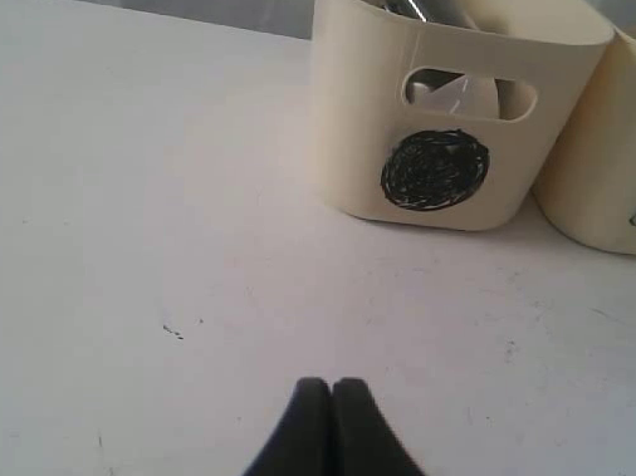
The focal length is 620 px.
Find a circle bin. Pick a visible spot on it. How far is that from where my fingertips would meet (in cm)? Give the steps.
Where the fingertips would meet: at (331, 423), depth ≈ 12.0 cm
Circle bin: at (395, 161), depth ≈ 38.1 cm
Ahead = object depth − fingertip depth = 38.1 − 12.0 = 26.1 cm
Right of the fingertips ≈ 4.3 cm
Down from the fingertips ≈ -9.2 cm
Total distance = √(ahead² + right² + down²) = √(26.1² + 4.3² + (-9.2)²) = 28.0 cm
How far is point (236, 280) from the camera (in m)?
0.351
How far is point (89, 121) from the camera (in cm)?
46.7
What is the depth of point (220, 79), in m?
0.573
